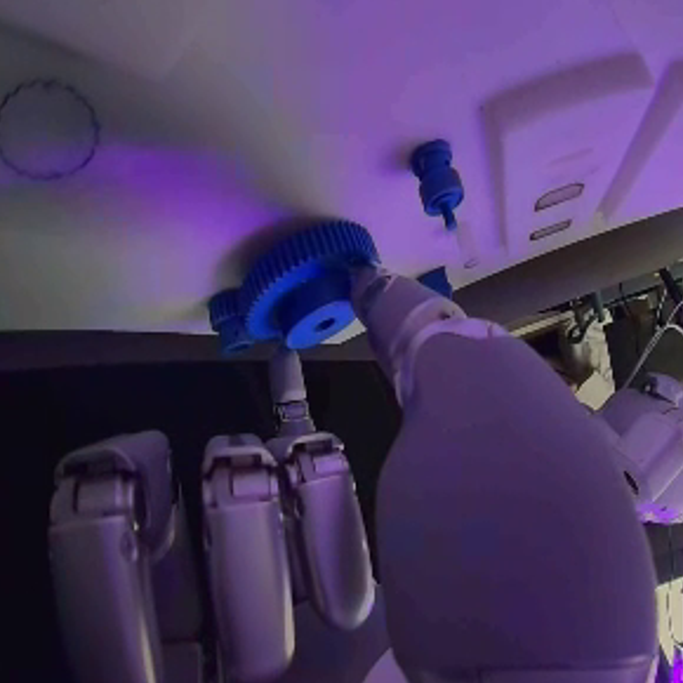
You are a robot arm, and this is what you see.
distance camera the spot at (608, 189)
Answer:
116 mm
Guess how far the gear at (309, 286) is from the lens.
Answer:
122 mm
Estimate depth: the spot at (196, 156).
Answer:
73 mm
Say the depth of the spot at (370, 111).
Answer:
77 mm
Which is the more distant of the spot at (352, 231) and the spot at (495, 276)?
Answer:
the spot at (495, 276)
Of the spot at (337, 135) and the spot at (166, 283), which is a longer way from the camera?
Answer:
the spot at (166, 283)
How far apart, point to point, are the spot at (196, 156) and the gear at (309, 286)?
Answer:
59 mm
